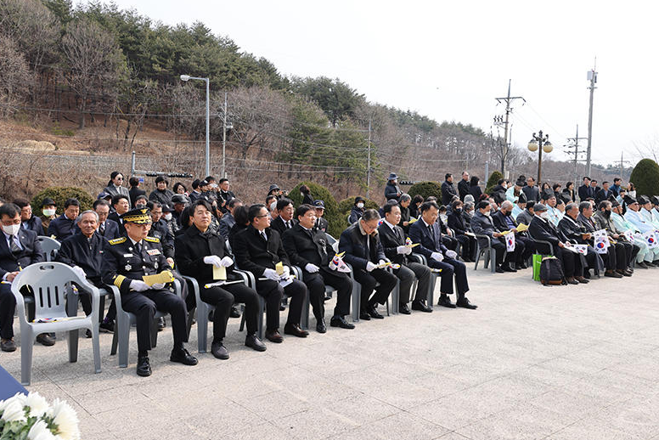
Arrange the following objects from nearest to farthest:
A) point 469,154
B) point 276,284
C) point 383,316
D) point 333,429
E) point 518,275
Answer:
point 333,429
point 276,284
point 383,316
point 518,275
point 469,154

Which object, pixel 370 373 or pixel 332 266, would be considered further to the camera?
pixel 332 266

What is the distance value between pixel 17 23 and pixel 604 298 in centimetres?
3803

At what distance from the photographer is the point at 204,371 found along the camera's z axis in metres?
5.02

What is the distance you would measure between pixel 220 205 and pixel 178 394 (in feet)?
21.5

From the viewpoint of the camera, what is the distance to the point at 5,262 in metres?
6.21

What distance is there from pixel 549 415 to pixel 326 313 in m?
3.97

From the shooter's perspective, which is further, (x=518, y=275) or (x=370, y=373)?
(x=518, y=275)

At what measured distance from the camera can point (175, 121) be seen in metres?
42.2

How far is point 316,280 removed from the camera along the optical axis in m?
6.59

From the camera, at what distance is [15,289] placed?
5.11 m

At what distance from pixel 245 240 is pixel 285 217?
97cm

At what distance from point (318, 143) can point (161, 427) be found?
35058 mm

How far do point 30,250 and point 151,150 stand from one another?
3295 centimetres

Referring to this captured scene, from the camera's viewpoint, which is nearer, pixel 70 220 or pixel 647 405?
pixel 647 405

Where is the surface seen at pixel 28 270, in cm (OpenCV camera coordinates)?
(-288, 48, 529)

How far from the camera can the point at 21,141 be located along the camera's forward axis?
3103 centimetres

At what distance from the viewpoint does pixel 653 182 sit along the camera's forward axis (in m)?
23.8

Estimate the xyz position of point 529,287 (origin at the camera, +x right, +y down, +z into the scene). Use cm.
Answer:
(362, 122, 976)

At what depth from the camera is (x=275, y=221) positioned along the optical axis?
754 cm

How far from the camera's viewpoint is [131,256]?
562 centimetres

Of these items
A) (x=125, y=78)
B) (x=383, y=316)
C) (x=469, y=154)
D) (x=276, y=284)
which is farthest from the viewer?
(x=469, y=154)

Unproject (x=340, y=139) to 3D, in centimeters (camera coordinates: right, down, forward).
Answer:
(83, -570, 3854)
